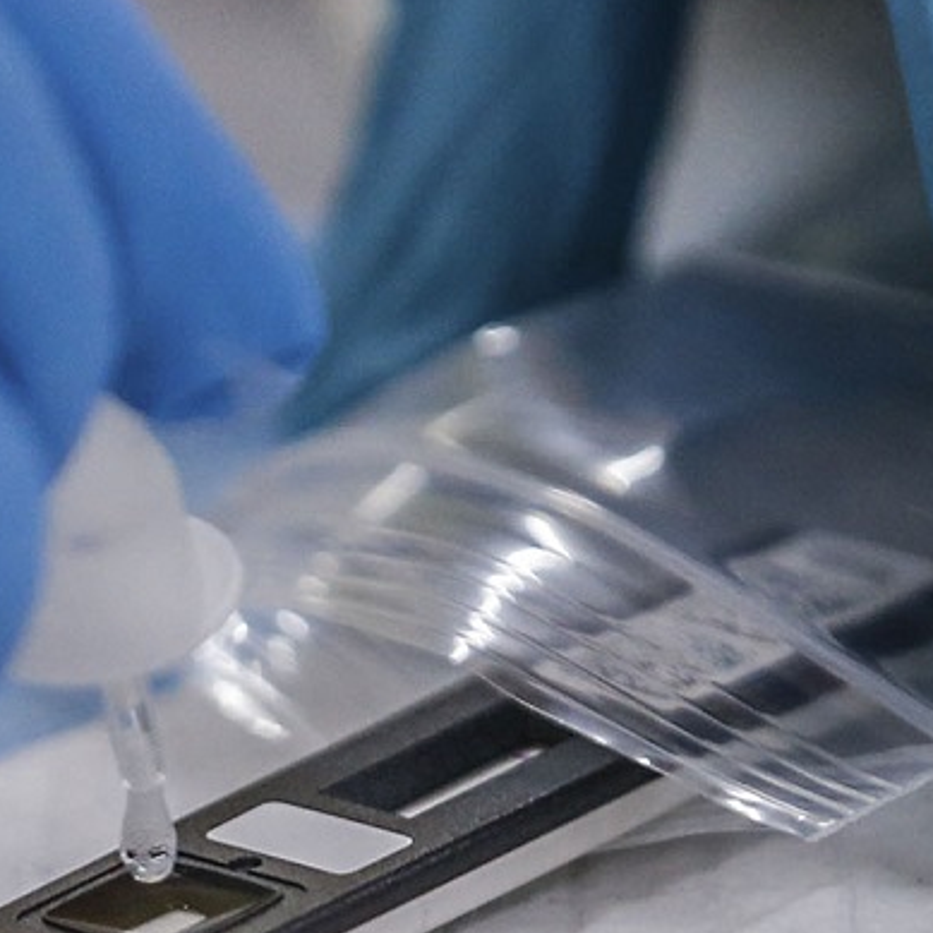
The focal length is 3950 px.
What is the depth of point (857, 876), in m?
0.207
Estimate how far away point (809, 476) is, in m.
0.238
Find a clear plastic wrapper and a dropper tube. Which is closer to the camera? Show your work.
Clear plastic wrapper: pixel (643, 540), depth ≈ 22.2 cm
Dropper tube: pixel (128, 608), depth ≈ 18.8 cm
Comparison: 18.8 < 22.2
Answer: dropper tube
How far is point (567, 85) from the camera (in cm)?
27.6
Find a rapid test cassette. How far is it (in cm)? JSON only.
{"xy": [334, 867], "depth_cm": 20.1}
